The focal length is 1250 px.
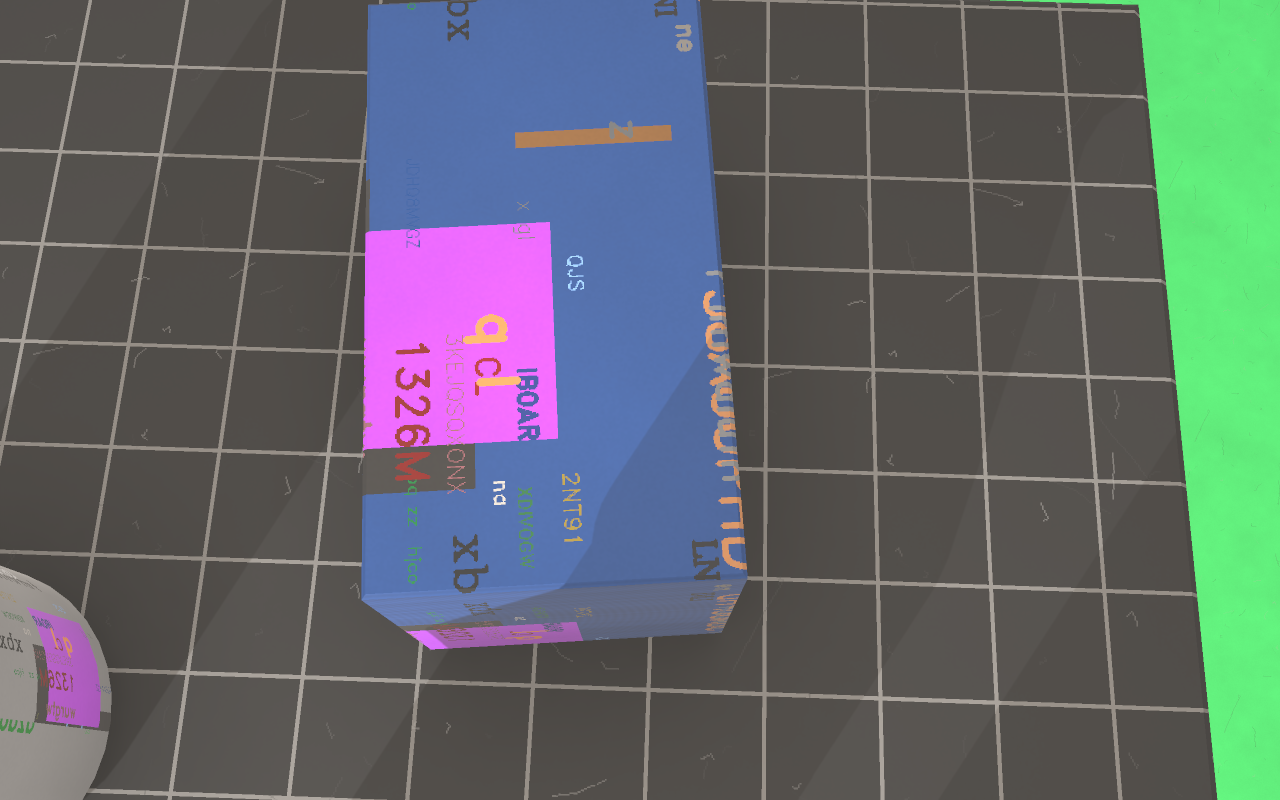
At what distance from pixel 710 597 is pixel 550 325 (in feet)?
0.184

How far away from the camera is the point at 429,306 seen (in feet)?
0.719

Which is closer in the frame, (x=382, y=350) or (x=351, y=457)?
(x=382, y=350)

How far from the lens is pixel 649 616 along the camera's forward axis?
0.794ft

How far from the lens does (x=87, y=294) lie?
0.979 ft

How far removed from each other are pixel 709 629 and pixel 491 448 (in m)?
0.079

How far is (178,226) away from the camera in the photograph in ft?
0.997

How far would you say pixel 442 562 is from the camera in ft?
0.674

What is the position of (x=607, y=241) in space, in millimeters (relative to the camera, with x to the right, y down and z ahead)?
(-6, -28, 223)

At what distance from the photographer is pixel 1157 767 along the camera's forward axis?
26.5 cm

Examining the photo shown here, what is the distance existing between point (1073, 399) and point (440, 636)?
0.154 meters

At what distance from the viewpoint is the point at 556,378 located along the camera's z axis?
21.5cm

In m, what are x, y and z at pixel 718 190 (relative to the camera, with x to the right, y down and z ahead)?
(0.019, -0.051, 0.307)

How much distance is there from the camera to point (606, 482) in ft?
0.687

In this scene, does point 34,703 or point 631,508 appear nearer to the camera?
point 631,508

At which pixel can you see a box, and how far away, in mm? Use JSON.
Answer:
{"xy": [545, 326], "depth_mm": 218}

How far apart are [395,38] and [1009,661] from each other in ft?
0.596

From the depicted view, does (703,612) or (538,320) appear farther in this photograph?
(703,612)
